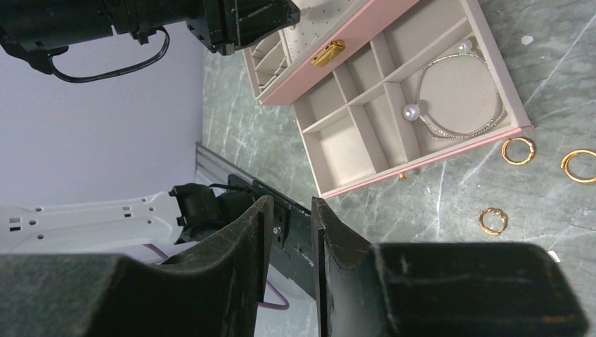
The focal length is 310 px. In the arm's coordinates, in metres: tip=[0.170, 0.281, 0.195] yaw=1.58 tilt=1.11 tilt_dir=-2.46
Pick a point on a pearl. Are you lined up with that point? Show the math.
Pearl: pixel (412, 109)
Spot straight below the gripper: (465, 176)
Error right in the image ≈ -0.037 m
Error up in the image ≈ 0.059 m
Image right, in the arm's axes = (cos(yaw), sin(yaw)) = (cos(1.58), sin(1.58)) = (-0.009, 1.000)
Image up, in the arm's axes = (-sin(yaw), cos(yaw)) = (-1.000, -0.009)
Move = error right × image right + error up × image up = -0.037 × (-0.009, 1.000) + 0.059 × (-1.000, -0.009) = (-0.059, -0.038) m
Target = tip + move = (0.170, 0.281) + (-0.059, -0.038) = (0.111, 0.243) m
Length of the move = √((-0.059)² + (-0.038)²) = 0.070 m
Lined up (within 0.02 m)? 0.070 ≥ 0.02, so no
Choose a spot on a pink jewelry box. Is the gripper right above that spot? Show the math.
Pink jewelry box: pixel (348, 96)
Spot straight below the gripper: (465, 176)
Error right in the image ≈ -0.107 m
Error up in the image ≈ 0.077 m
Image right, in the arm's axes = (cos(yaw), sin(yaw)) = (cos(1.58), sin(1.58)) = (-0.009, 1.000)
Image up, in the arm's axes = (-sin(yaw), cos(yaw)) = (-1.000, -0.009)
Move = error right × image right + error up × image up = -0.107 × (-0.009, 1.000) + 0.077 × (-1.000, -0.009) = (-0.076, -0.108) m
Target = tip + move = (0.170, 0.281) + (-0.076, -0.108) = (0.094, 0.173) m
Length of the move = √((-0.076)² + (-0.108)²) = 0.132 m
Lined up (within 0.02 m)? 0.132 ≥ 0.02, so no
